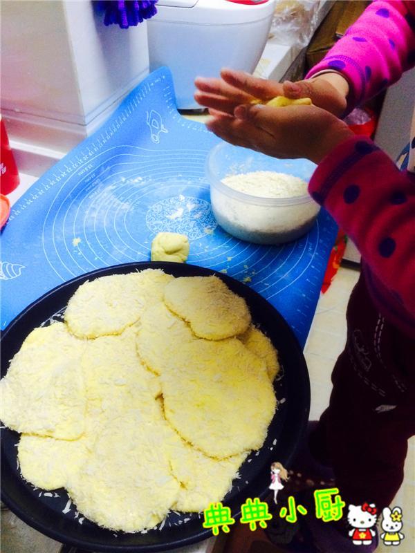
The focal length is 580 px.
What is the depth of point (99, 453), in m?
0.41
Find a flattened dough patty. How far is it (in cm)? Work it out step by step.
Position in the image: (218, 397)
Opposite edges: (192, 345), (246, 450)
Apparent size = √((246 − 192)² + (450 − 345)²) = 118 px
Physical size ≈ 9.0 cm
Distance from the camera = focal length × physical size / apparent size = 580 × 9.0 / 118 = 44.2 cm
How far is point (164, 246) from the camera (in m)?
0.58
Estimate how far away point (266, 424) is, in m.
0.44
